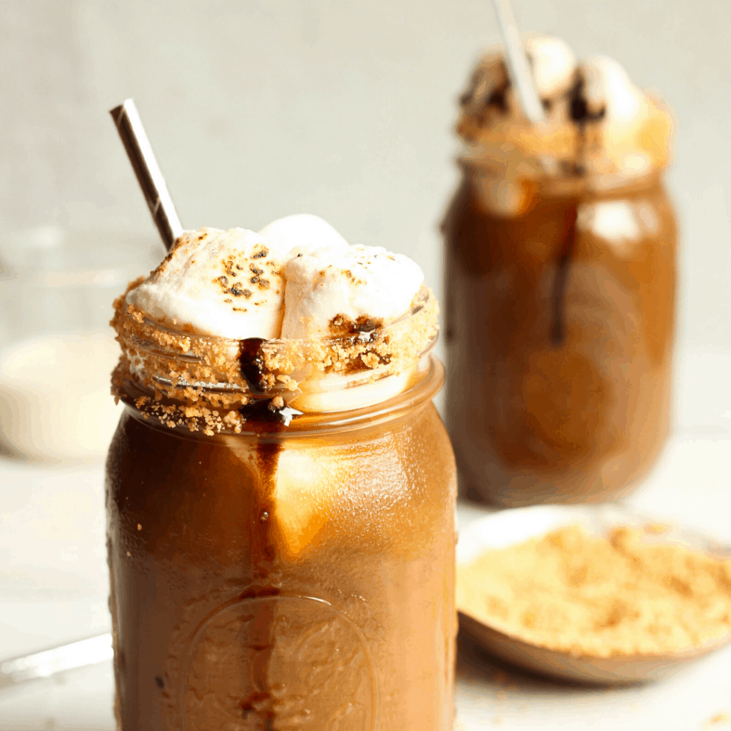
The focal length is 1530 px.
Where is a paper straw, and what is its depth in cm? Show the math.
Position in the image: (147, 172)
Endpoints: (121, 104), (172, 246)
Apparent span = √((172 − 121)² + (246 − 104)²) = 151 px
Physical span ≈ 3.7 cm
Distance from the camera = focal length × physical span ÷ apparent span = 1530 × 3.7 ÷ 151 = 37.5 cm
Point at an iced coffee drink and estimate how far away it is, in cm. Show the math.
Position in the image: (560, 281)
Endpoints: (552, 500), (564, 43)
Apparent span = √((564 − 552)² + (500 − 43)²) = 457 px
Physical span ≈ 17.4 cm
Distance from the camera = focal length × physical span ÷ apparent span = 1530 × 17.4 ÷ 457 = 58.3 cm
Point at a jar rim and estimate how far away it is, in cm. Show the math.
Position in the image: (274, 372)
Endpoints: (114, 379), (430, 351)
Apparent span = √((430 − 114)² + (379 − 351)²) = 317 px
Physical span ≈ 7.1 cm
Distance from the camera = focal length × physical span ÷ apparent span = 1530 × 7.1 ÷ 317 = 34.3 cm
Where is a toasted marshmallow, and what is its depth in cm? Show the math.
Position in the image: (216, 285)
Endpoints: (130, 291), (283, 286)
Apparent span = √((283 − 130)² + (291 − 286)²) = 153 px
Physical span ≈ 3.5 cm
Distance from the camera = focal length × physical span ÷ apparent span = 1530 × 3.5 ÷ 153 = 35.0 cm
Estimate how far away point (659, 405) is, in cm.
61.8
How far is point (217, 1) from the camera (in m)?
0.795
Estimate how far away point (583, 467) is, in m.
0.603
